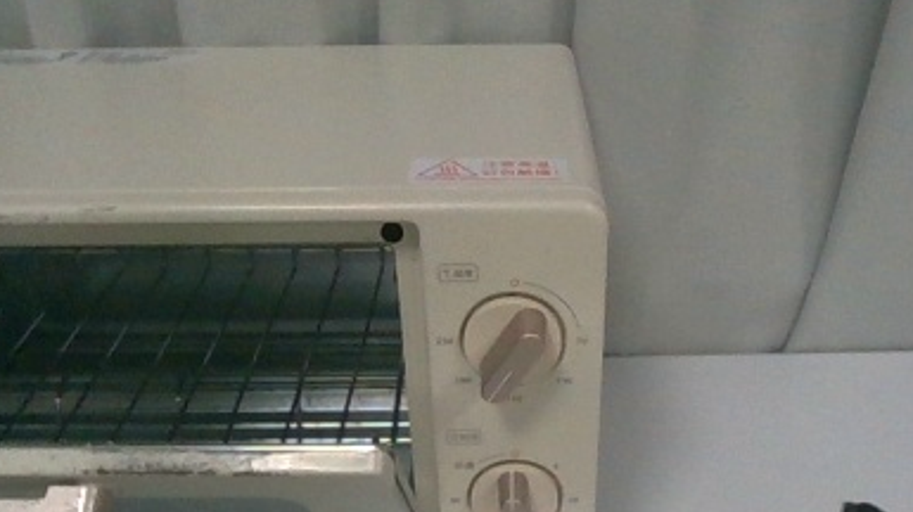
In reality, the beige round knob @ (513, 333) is 36 millimeters wide.
